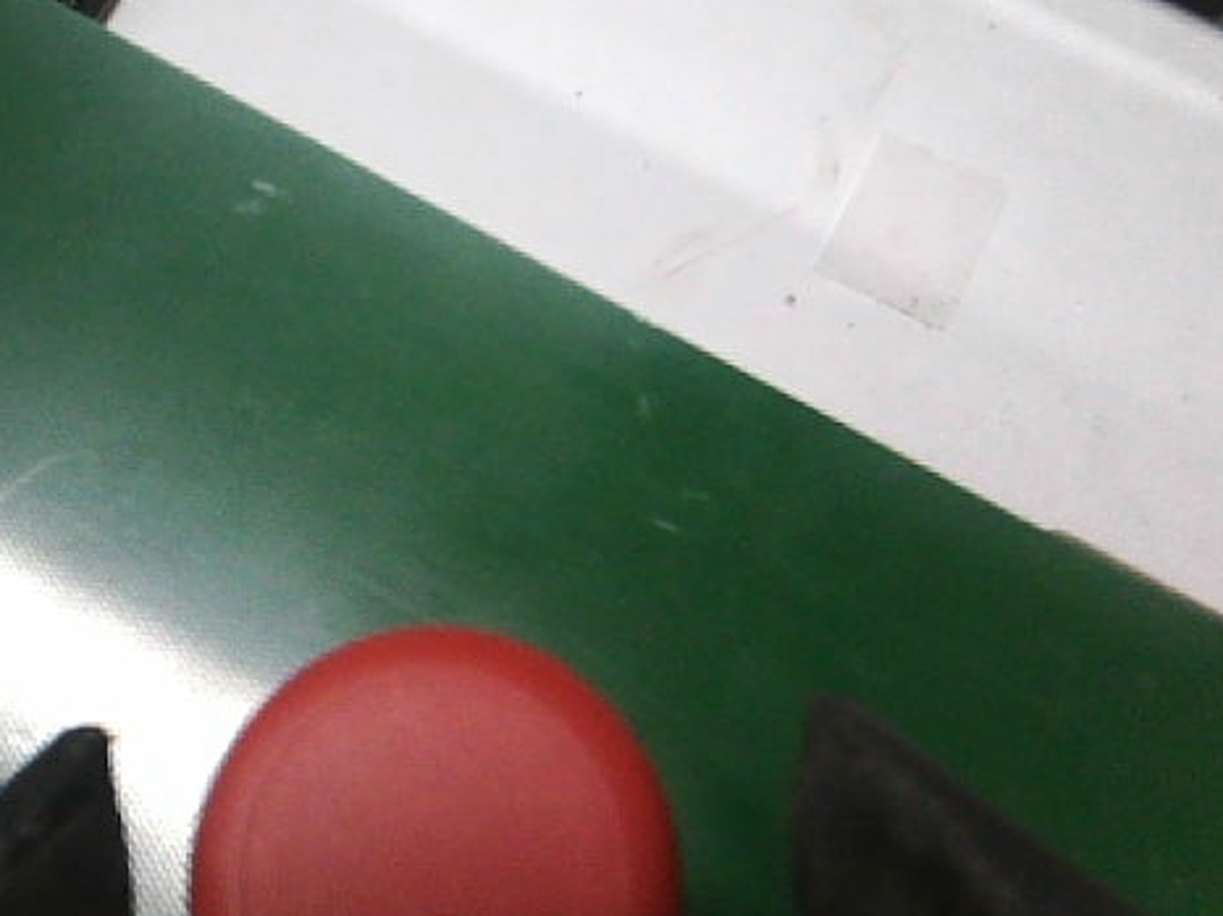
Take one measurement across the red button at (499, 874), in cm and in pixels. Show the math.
Real size ~ 3.9 cm
Edge pixels: (192, 874), (678, 874)
Apparent size = 678 - 192 = 486 px
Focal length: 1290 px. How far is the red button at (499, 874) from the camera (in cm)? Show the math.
Distance from the camera = focal length * real size / apparent size = 1290 * 3.9 / 486 = 10.4 cm
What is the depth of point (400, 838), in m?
0.102
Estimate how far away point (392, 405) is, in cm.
19.1
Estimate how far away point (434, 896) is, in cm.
10.1
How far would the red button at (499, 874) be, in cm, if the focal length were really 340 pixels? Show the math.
Distance from the camera = focal length * real size / apparent size = 340 * 3.9 / 486 = 2.7 cm
